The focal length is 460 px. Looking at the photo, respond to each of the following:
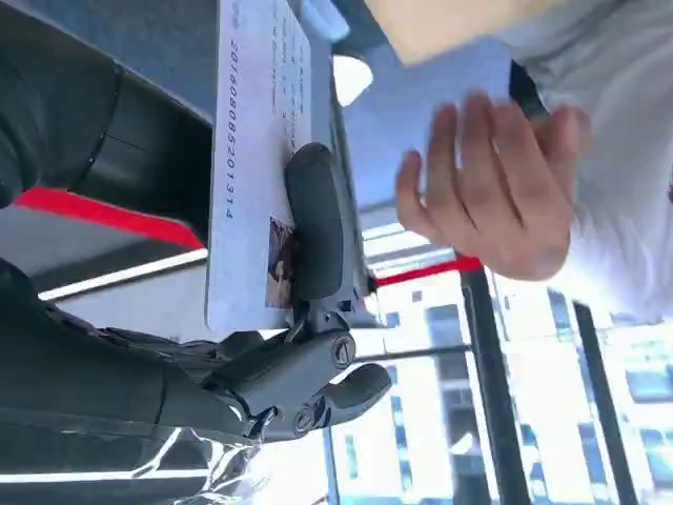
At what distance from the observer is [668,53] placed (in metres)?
0.659

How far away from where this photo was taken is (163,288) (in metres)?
3.352

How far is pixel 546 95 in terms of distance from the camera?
2.817ft

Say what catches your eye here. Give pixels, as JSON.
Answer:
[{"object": "white card", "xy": [259, 158]}]

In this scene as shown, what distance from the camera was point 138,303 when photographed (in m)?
3.405

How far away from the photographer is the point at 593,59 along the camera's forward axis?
0.755 meters

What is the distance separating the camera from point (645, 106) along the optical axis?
664 millimetres
